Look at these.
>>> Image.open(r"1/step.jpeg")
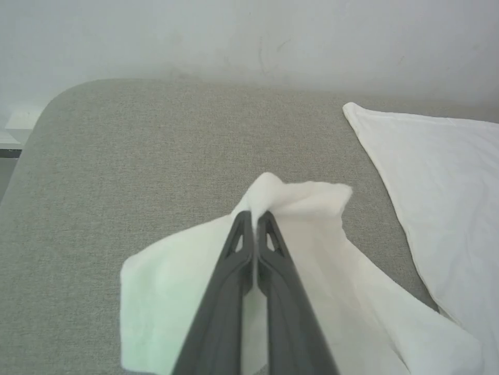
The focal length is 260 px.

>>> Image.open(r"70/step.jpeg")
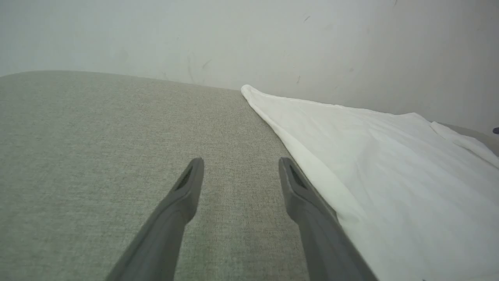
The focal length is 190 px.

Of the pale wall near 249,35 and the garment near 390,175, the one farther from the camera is the pale wall.
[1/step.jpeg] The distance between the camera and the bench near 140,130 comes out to 12.5 inches.
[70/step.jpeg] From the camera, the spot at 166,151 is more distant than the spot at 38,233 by 2.6 inches.
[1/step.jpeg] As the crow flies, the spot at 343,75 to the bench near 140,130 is 14.9 inches.
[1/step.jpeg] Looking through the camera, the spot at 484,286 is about 9.6 inches away.
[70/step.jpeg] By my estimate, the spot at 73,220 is 4.4 inches from the camera.
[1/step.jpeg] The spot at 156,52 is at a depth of 18.0 inches.
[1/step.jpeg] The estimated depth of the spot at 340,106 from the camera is 14.6 inches.
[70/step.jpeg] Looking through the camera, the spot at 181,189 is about 3.2 inches away.
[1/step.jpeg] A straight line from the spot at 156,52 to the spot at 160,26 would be 2.1 inches long.
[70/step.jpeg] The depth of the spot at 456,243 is 5.5 inches.
